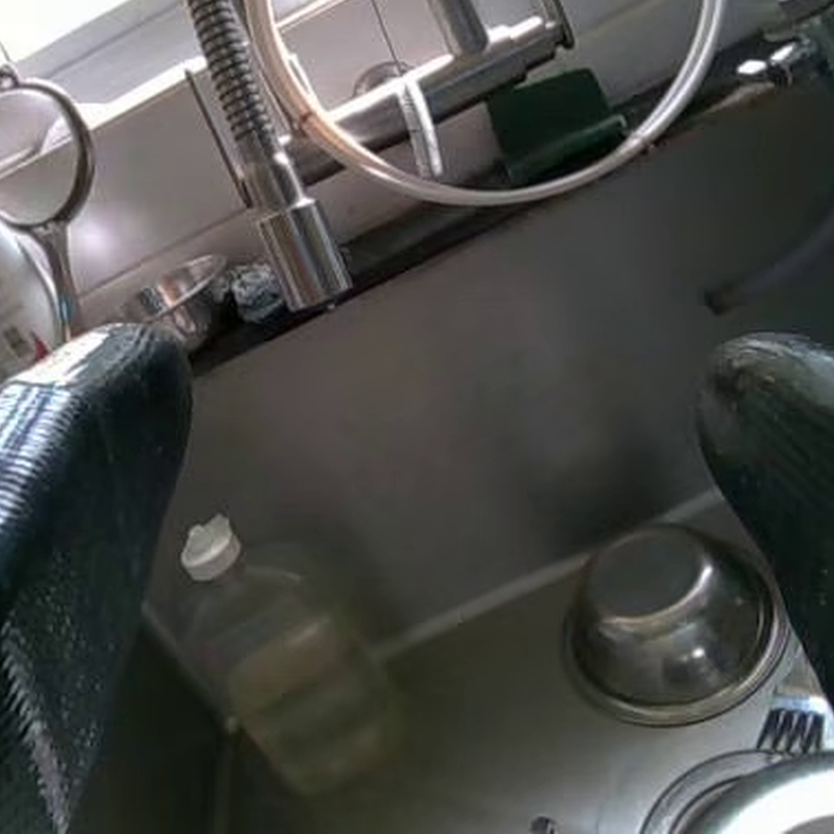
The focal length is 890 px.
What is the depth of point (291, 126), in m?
0.458
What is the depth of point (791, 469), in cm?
8.2
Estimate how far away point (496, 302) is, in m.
0.480
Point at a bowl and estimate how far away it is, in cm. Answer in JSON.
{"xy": [678, 630], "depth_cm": 44.3}
